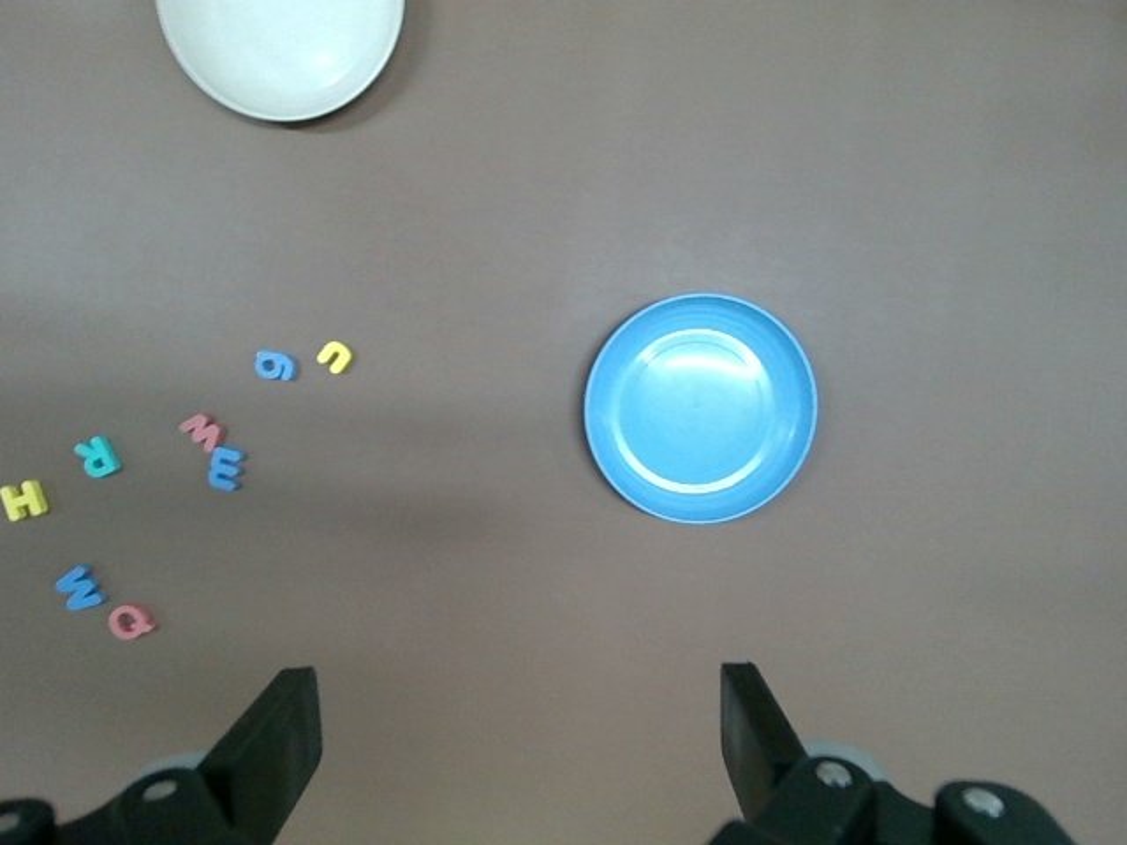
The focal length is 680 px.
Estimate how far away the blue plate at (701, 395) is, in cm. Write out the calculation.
True size ≈ 19.7 cm
Opposite edges: (585, 408), (816, 408)
Apparent size = 816 − 585 = 231 px
Depth = focal length × true size ÷ apparent size = 680 × 19.7 ÷ 231 = 58.0 cm
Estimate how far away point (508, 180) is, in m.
0.581
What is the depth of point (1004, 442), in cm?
60.1
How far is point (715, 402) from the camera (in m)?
0.597
